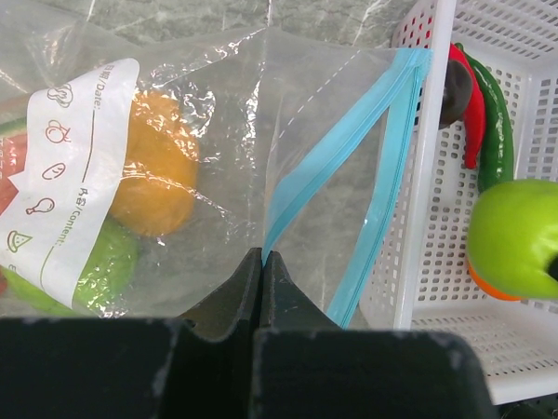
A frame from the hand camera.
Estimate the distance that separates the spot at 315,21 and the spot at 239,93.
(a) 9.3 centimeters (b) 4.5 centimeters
a
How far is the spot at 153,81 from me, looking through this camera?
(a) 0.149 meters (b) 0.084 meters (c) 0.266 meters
c
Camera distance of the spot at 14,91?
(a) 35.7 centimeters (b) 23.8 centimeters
b
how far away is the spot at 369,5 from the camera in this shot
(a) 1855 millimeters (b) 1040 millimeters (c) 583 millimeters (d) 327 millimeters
d
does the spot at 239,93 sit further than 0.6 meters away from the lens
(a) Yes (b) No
b
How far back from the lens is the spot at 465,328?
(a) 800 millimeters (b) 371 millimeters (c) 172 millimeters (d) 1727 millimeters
b
